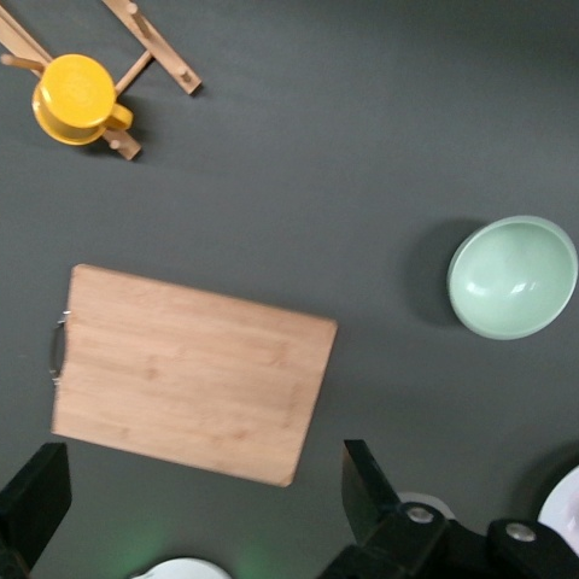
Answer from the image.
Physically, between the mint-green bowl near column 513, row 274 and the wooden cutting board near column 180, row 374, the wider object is the wooden cutting board.
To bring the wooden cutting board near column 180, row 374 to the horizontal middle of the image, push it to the right.
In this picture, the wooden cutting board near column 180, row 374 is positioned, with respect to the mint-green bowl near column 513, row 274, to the left.
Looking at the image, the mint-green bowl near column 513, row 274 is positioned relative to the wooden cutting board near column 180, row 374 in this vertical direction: up.
